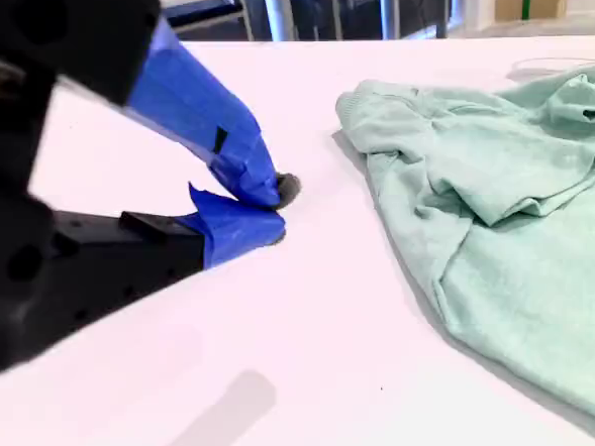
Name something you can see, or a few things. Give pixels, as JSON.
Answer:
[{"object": "shirt", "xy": [506, 217]}]

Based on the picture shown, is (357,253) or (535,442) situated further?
(357,253)

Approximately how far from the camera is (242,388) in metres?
0.14

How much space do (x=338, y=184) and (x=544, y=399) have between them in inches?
6.99

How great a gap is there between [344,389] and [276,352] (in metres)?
0.03

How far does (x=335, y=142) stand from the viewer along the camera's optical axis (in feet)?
1.12

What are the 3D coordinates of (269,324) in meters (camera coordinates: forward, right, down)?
(0.168, -0.011, 0.043)

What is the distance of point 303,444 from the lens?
0.12 metres

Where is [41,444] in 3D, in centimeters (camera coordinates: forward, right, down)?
(13.9, -7.5, 7.3)

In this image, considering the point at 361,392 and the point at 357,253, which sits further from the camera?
the point at 357,253

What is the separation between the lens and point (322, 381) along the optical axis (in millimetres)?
140

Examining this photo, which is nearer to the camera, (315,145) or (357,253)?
(357,253)

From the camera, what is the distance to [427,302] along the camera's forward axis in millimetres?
164

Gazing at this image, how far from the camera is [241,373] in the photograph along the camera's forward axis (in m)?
0.15

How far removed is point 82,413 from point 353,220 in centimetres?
14.4

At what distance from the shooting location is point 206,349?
6.38 inches

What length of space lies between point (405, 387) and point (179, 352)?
8.2cm

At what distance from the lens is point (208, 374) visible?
15.2 centimetres
